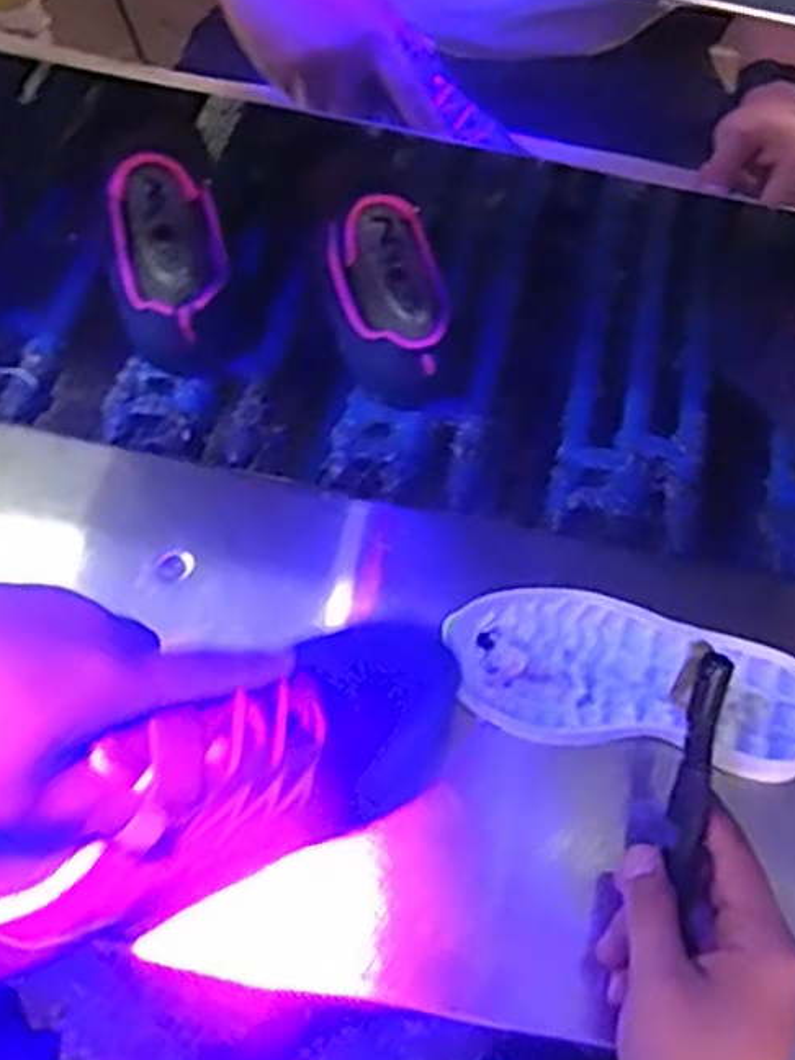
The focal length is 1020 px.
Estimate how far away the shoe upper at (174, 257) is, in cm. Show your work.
Edges: (154, 148), (181, 364)
True size ≈ 13.1 cm
Apparent size = √((181 - 154)² + (364 - 148)²) = 218 px
Depth = focal length · true size / apparent size = 1020 · 13.1 / 218 = 61.3 cm
